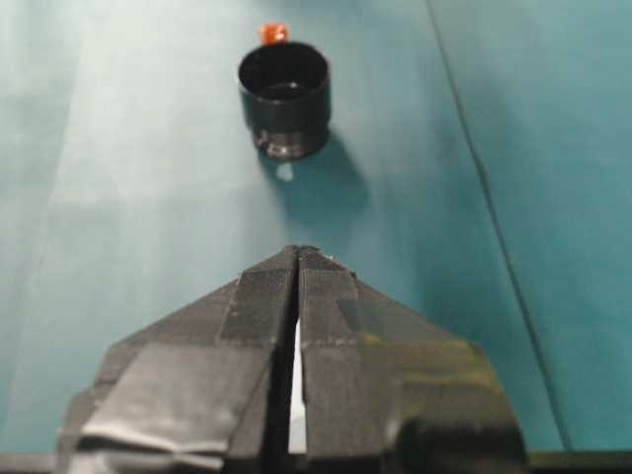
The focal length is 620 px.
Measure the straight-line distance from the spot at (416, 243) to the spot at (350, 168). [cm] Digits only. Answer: 8.9
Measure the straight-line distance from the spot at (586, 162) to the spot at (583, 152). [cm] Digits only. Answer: 1.1
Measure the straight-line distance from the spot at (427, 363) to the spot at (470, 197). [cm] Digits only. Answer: 42.5
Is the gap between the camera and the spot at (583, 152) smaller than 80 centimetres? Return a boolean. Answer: True
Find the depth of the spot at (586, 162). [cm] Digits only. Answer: 49.3
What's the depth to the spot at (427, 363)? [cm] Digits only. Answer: 6.6
